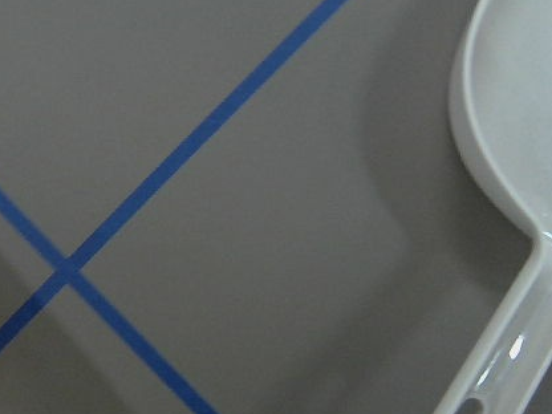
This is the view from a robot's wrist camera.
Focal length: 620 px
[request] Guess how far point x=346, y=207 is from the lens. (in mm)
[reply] About 364 millimetres.
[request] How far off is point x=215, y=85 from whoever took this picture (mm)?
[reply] About 363 millimetres.
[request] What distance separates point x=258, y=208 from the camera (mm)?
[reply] About 364 millimetres.
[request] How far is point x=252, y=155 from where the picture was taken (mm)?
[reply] About 364 millimetres.
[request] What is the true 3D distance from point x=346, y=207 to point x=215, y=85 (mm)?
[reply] About 106 millimetres.
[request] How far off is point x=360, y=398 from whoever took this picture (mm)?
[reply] About 365 millimetres.
